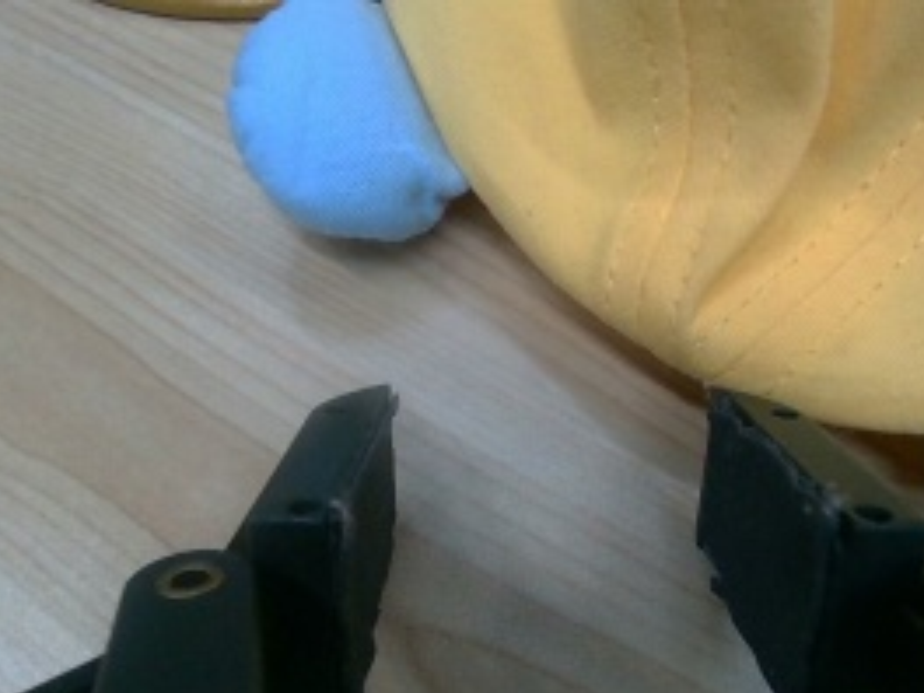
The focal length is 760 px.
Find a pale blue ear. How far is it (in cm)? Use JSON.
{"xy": [344, 152], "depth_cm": 11.7}
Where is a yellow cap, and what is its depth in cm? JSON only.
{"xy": [869, 201], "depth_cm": 10.3}
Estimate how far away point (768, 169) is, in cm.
10.4
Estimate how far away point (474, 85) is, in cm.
11.8
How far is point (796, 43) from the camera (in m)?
0.10
